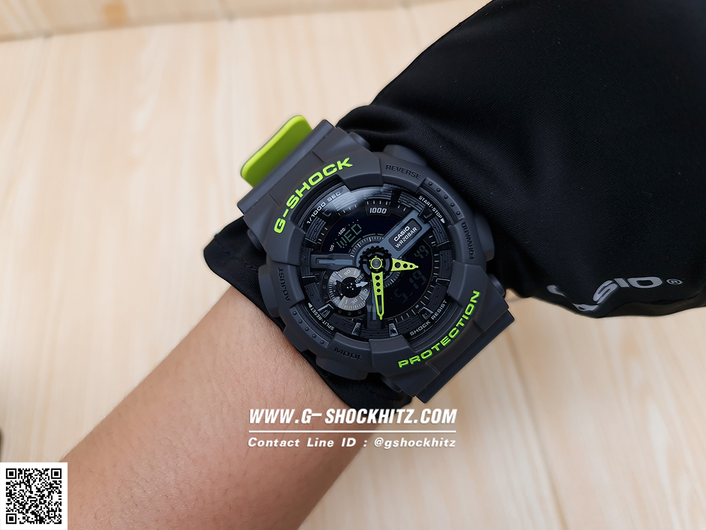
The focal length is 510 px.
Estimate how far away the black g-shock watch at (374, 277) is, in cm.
14.1
